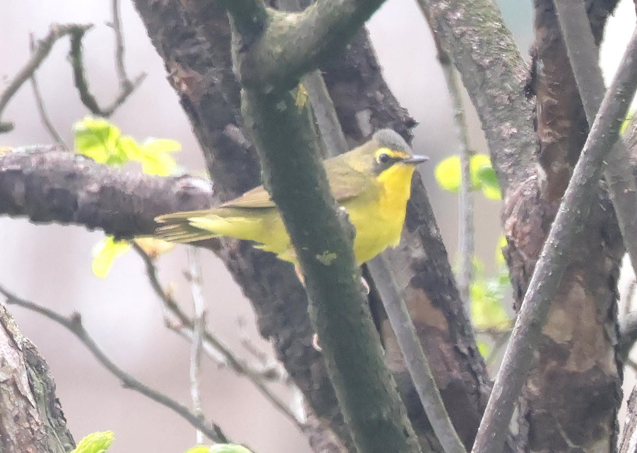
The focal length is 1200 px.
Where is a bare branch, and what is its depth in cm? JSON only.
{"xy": [463, 166], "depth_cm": 56.5}
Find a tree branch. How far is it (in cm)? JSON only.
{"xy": [215, 343], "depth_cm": 60.5}
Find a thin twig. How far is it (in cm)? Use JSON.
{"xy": [196, 332], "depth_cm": 59.1}
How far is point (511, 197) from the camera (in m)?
0.506
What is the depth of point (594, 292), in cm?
48.7
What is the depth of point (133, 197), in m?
0.576
